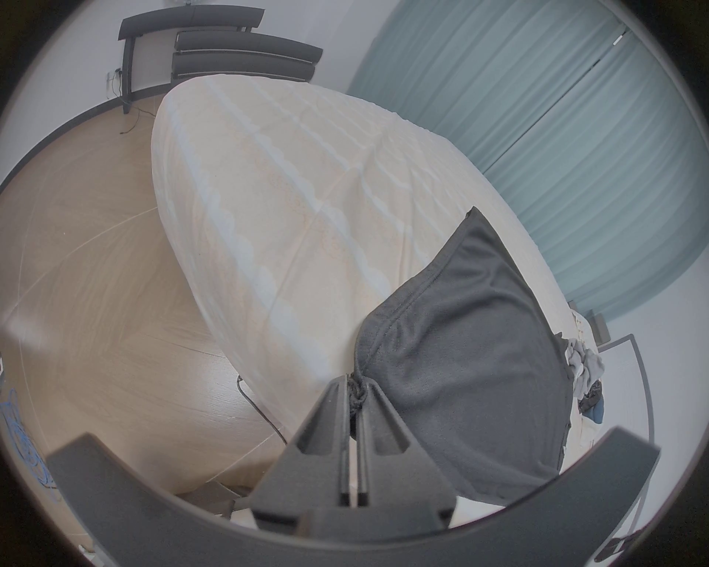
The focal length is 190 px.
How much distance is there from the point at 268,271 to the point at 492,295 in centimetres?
25.9

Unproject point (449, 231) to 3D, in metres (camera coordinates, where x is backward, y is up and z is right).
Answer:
(-0.256, 0.077, 0.140)

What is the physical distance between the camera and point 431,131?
125.6 cm

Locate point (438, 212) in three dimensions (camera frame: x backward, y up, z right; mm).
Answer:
(-268, 109, 130)

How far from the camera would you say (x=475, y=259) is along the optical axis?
9.44 inches

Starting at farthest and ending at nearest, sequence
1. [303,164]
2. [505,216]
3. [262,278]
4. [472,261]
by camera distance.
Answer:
[505,216], [472,261], [303,164], [262,278]

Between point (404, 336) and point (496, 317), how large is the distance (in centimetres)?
16.5

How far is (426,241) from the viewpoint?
0.210m

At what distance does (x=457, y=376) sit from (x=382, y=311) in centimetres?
9.4

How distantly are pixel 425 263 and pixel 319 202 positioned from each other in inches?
4.69

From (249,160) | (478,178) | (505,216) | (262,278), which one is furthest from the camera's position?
(478,178)

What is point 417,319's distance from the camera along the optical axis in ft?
0.471

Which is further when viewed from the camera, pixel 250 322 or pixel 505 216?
pixel 505 216

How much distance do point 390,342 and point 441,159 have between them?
0.603 metres

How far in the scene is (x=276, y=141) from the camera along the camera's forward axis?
0.172 metres

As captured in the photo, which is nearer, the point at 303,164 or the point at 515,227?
the point at 303,164

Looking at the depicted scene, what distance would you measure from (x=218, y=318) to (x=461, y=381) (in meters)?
0.226

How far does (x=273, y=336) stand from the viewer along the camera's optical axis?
0.364 feet

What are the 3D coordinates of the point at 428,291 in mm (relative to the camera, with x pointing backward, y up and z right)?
(-166, -6, 68)

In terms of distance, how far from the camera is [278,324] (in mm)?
111

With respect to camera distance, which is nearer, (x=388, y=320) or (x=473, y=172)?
(x=388, y=320)

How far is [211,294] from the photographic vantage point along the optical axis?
144 mm

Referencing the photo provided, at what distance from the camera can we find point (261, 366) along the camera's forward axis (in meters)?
0.123
